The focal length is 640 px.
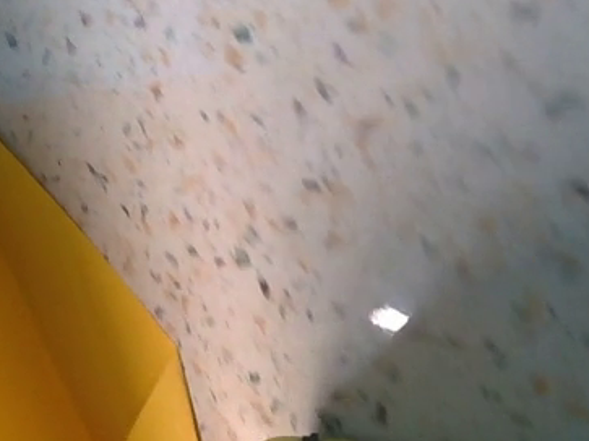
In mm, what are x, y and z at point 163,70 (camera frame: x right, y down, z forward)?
(-20, -23, 96)

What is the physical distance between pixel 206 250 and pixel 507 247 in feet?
0.16

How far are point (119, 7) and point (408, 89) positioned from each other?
5.3 cm

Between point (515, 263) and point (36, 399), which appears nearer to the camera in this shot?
point (515, 263)

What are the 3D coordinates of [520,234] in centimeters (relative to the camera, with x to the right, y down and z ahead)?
(2.3, 0.1, 6.5)

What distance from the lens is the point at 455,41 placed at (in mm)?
65

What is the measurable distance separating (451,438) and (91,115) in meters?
0.08

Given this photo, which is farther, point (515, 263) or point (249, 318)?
point (249, 318)

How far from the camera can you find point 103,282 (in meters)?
0.12

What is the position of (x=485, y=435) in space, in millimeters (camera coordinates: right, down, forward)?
(23, 25, 74)

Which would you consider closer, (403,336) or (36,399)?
(403,336)

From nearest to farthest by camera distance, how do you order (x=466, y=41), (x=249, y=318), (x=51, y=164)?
(x=466, y=41) → (x=249, y=318) → (x=51, y=164)

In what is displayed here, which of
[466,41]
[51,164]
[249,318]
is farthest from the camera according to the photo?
[51,164]

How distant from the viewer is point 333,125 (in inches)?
3.06

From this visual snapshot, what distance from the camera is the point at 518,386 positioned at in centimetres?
6.9

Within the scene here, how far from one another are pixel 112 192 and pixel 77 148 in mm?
12

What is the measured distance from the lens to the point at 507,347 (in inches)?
2.73

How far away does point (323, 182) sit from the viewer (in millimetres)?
81

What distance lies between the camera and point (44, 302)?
137 mm

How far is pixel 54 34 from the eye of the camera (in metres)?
0.11

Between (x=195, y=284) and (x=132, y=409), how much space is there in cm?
3.7

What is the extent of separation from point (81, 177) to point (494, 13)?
0.08 metres

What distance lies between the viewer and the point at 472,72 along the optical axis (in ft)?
0.21
